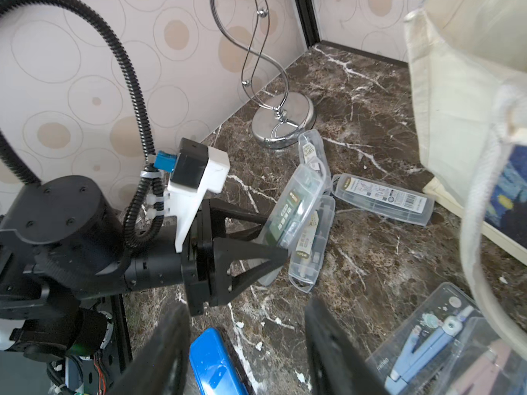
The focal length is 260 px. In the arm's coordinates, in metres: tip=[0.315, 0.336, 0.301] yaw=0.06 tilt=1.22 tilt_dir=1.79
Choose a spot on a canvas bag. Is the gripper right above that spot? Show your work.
Canvas bag: pixel (514, 39)
Where the gripper would land: (345, 381)
Offset right in the image ≈ 0.219 m
Offset up in the image ≈ 0.204 m
Image right, in the arm's axes = (cos(yaw), sin(yaw)) = (cos(0.06), sin(0.06)) = (0.998, 0.060)
Image up, in the arm's axes = (-sin(yaw), cos(yaw)) = (-0.060, 0.998)
Move = offset right · image right + offset up · image up = 0.219 · (0.998, 0.060) + 0.204 · (-0.060, 0.998) = (0.206, 0.217) m
New position = tip + move = (0.315, 0.336) + (0.206, 0.217) = (0.521, 0.553) m
Distance to move = √(0.206² + 0.217²) = 0.299 m
Lined up (within 0.02 m)? 0.299 ≥ 0.02, so no
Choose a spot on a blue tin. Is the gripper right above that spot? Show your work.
Blue tin: pixel (217, 368)
Where the gripper would land: (345, 381)
Offset right in the image ≈ -0.156 m
Offset up in the image ≈ 0.013 m
Image right, in the arm's axes = (cos(yaw), sin(yaw)) = (cos(0.06), sin(0.06)) = (0.998, 0.060)
Image up, in the arm's axes = (-sin(yaw), cos(yaw)) = (-0.060, 0.998)
Move = offset right · image right + offset up · image up = -0.156 · (0.998, 0.060) + 0.013 · (-0.060, 0.998) = (-0.156, 0.004) m
New position = tip + move = (0.315, 0.336) + (-0.156, 0.004) = (0.159, 0.340) m
Distance to move = √((-0.156)² + 0.004²) = 0.156 m
Lined up (within 0.02 m)? 0.156 ≥ 0.02, so no
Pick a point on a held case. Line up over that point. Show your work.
Held case: pixel (297, 205)
Where the gripper would land: (345, 381)
Offset right in the image ≈ 0.003 m
Offset up in the image ≈ 0.117 m
Image right, in the arm's axes = (cos(yaw), sin(yaw)) = (cos(0.06), sin(0.06)) = (0.998, 0.060)
Image up, in the arm's axes = (-sin(yaw), cos(yaw)) = (-0.060, 0.998)
Move = offset right · image right + offset up · image up = 0.003 · (0.998, 0.060) + 0.117 · (-0.060, 0.998) = (-0.004, 0.117) m
New position = tip + move = (0.315, 0.336) + (-0.004, 0.117) = (0.311, 0.453) m
Distance to move = √((-0.004)² + 0.117²) = 0.117 m
Lined up before the move (within 0.02 m)? 0.117 ≥ 0.02, so no
